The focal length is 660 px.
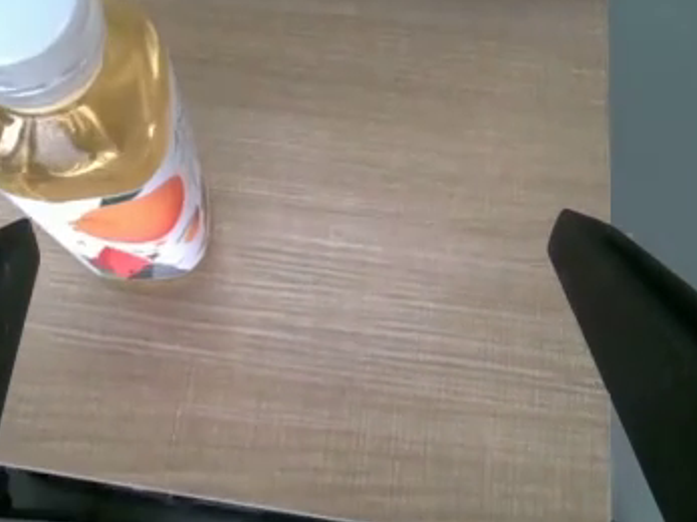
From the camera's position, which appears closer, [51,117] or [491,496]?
[51,117]

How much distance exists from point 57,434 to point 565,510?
0.233m

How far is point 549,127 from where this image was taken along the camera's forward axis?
1.192 feet

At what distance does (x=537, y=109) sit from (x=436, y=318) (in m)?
0.127

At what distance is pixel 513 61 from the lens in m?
0.373

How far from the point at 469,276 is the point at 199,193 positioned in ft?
0.462

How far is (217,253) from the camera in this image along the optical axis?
0.323 meters

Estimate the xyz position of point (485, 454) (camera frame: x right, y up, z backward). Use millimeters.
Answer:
(60, -88, -309)

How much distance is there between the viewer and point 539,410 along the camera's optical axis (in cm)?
31.9

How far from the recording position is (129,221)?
0.214m

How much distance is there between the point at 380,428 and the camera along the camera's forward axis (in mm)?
307

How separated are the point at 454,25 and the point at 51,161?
264mm

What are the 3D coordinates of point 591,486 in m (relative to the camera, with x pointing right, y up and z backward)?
(0.107, -0.101, -0.313)

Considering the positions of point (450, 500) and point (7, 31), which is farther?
point (450, 500)

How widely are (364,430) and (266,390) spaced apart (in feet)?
0.160

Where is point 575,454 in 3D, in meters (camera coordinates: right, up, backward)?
(0.101, -0.088, -0.315)

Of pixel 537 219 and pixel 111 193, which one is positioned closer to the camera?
pixel 111 193

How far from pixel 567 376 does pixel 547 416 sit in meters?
0.022

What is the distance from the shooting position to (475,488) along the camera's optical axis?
11.97 inches

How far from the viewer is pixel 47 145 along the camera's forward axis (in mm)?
173

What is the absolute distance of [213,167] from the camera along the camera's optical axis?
1.099ft
